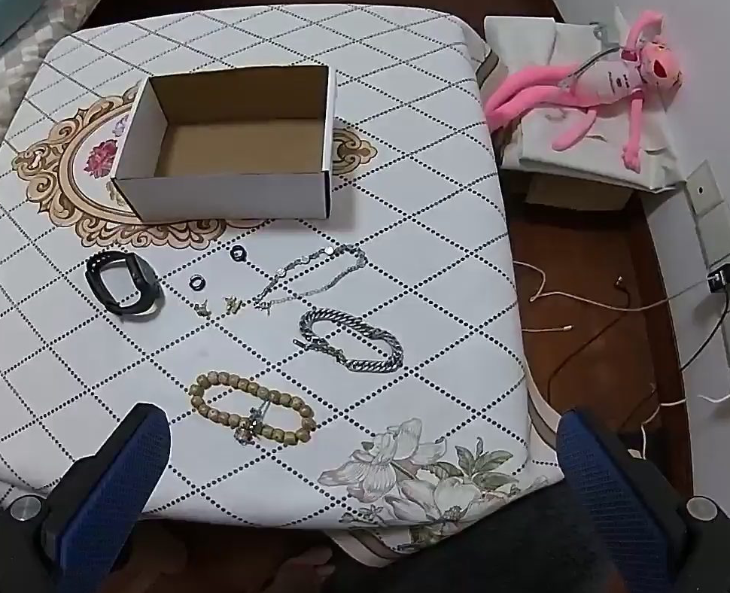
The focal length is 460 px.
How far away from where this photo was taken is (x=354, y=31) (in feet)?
1.594

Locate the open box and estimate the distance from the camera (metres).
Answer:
(226,156), 0.413 metres

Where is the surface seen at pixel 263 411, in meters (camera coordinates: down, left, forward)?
(0.088, 0.077, 0.341)

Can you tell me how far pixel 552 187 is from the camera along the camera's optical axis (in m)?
0.797

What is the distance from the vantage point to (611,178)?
2.418ft

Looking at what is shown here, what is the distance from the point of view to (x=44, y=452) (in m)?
0.312

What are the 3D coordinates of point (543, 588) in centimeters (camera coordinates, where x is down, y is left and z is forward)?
(21.9, -13.2, 27.8)

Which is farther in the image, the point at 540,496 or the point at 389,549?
the point at 389,549

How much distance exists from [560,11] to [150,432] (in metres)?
1.428

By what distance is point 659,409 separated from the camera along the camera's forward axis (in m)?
0.778

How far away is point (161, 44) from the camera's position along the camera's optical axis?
473 millimetres

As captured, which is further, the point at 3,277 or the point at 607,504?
the point at 3,277

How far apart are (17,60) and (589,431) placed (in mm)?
753

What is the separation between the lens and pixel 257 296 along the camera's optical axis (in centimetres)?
37.2

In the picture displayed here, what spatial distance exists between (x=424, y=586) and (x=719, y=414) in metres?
0.654

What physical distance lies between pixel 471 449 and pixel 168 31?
578 mm

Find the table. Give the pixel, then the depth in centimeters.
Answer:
(427,185), 41.5 centimeters

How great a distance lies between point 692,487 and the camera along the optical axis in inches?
25.96

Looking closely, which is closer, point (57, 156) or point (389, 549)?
point (389, 549)
